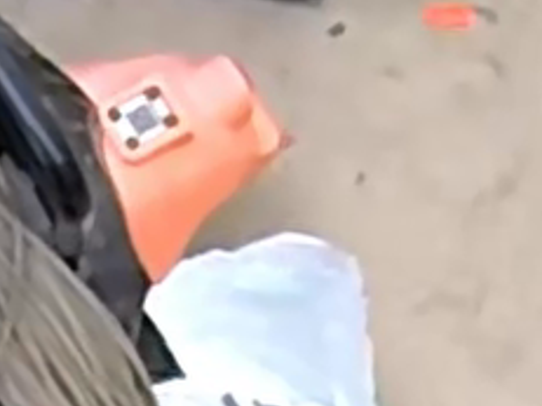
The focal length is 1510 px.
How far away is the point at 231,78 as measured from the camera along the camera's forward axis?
4.052ft

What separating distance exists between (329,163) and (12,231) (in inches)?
31.24

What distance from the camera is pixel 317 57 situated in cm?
166.1

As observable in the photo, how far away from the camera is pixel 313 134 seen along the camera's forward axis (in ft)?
5.32

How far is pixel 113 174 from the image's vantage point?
111.8 centimetres

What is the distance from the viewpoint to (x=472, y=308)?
1.55m

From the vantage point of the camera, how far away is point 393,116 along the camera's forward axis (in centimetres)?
164.2

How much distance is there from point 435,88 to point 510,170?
0.391 feet

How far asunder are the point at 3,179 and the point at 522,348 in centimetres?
80.0

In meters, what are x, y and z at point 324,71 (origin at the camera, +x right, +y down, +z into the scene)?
(0.056, -0.139, 1.653)

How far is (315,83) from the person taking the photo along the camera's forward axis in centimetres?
164.6

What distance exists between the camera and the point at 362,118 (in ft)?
5.37

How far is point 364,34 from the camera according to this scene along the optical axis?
5.526 ft

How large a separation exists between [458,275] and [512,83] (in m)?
0.24

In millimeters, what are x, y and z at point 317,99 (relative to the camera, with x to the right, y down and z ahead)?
(48, -108, 1638)

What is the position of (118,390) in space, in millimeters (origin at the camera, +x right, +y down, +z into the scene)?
(-92, 114, 915)
